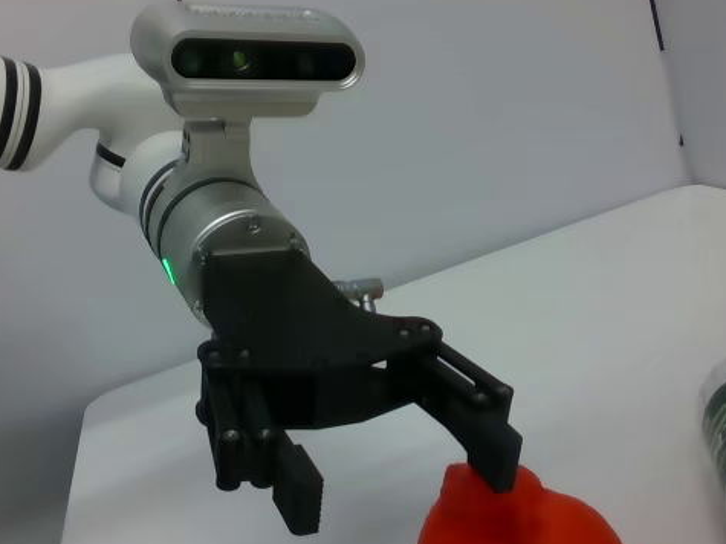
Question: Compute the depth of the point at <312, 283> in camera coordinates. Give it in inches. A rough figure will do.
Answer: 14 inches

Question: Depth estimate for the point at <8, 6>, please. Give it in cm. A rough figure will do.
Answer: 74 centimeters

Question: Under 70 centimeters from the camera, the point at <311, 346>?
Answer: yes

